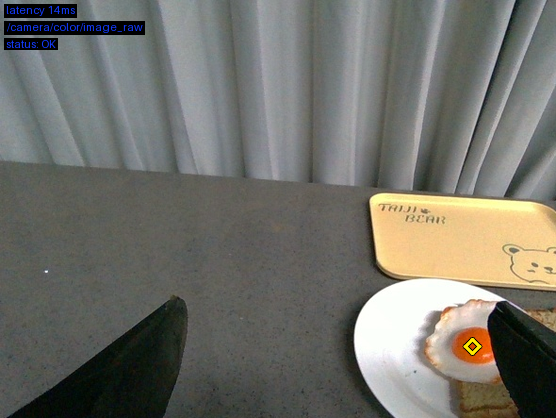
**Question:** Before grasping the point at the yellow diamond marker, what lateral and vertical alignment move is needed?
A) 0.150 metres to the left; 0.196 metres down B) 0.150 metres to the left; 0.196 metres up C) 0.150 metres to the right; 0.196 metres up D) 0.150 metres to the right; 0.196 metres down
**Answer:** D

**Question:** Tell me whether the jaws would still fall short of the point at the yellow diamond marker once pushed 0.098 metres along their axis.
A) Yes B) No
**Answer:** A

